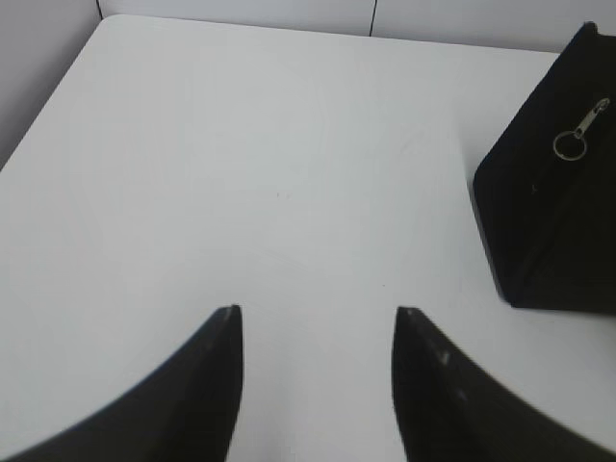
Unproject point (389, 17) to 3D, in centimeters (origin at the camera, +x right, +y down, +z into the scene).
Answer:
(12.0, -29.2, 70.5)

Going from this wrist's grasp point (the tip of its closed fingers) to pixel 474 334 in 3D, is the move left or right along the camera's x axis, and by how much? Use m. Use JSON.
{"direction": "right", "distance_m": 0.130}

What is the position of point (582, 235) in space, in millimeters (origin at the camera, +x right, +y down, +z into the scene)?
(203, 15, 353)

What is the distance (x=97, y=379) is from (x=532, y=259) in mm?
339

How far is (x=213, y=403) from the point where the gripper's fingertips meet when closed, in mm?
36

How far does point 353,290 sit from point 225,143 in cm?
22.7

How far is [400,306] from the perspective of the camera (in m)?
0.392

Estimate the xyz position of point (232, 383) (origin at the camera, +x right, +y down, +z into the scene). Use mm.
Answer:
(-17, 37, 106)

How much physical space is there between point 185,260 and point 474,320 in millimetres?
247

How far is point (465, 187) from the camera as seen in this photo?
0.494 m

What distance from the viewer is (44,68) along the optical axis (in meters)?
0.575

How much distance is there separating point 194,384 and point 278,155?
1.450ft

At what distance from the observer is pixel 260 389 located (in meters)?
0.340

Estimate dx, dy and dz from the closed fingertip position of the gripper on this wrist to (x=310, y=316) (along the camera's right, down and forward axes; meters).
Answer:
(0.000, 0.050, 0.262)

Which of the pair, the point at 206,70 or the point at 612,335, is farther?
the point at 206,70

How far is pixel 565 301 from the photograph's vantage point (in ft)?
1.290

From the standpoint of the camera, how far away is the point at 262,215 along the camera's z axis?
45.3cm

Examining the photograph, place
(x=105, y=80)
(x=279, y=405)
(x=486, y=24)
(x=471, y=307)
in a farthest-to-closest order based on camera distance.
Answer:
(x=486, y=24)
(x=105, y=80)
(x=471, y=307)
(x=279, y=405)

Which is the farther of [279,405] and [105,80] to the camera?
[105,80]

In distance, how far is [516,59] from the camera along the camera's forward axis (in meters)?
0.685

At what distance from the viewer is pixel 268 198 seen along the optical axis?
468 mm

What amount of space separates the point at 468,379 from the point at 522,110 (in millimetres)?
392

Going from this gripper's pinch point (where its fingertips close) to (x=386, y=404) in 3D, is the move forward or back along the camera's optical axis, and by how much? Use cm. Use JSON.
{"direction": "forward", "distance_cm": 21.8}

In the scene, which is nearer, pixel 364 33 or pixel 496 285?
pixel 496 285

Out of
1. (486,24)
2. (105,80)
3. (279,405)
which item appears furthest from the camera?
(486,24)

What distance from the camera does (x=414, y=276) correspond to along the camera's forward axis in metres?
0.413

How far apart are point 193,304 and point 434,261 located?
0.212 meters
